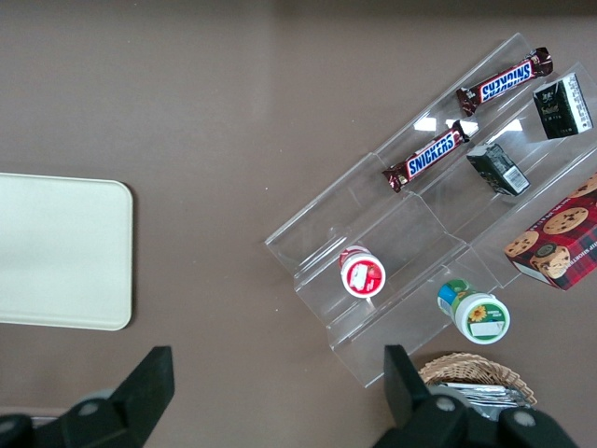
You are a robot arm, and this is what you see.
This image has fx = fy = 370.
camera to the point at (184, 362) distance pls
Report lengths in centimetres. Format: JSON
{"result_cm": 64.9}
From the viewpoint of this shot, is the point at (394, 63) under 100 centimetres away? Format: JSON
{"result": true}
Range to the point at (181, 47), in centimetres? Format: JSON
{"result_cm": 58.3}
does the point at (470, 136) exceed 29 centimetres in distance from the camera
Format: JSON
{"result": true}
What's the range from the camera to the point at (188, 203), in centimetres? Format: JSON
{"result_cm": 61.3}
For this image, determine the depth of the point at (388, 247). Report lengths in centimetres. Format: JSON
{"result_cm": 60.5}
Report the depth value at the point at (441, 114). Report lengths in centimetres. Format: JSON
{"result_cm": 57.4}
